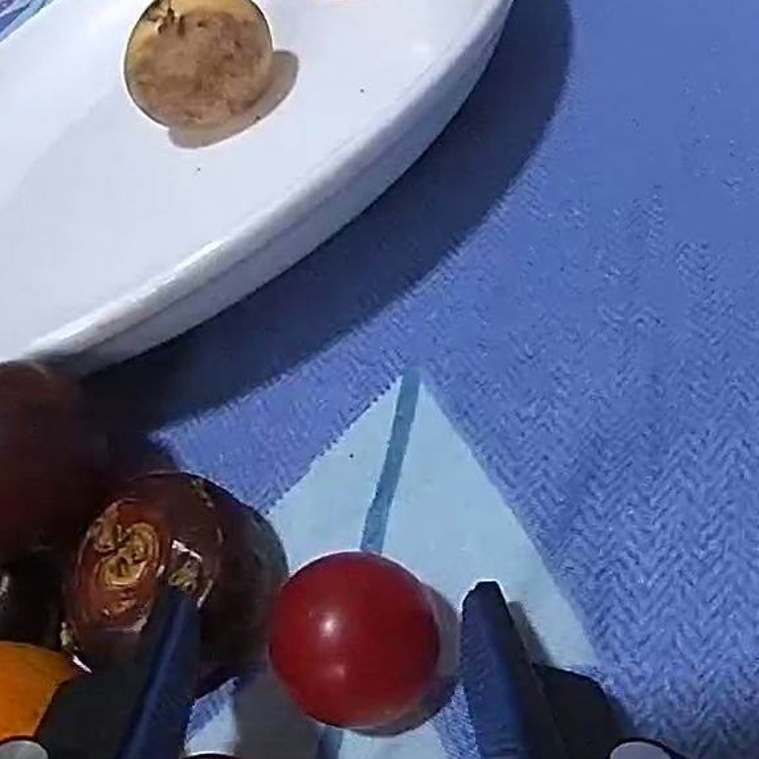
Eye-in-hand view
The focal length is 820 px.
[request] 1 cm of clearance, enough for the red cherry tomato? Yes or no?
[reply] no
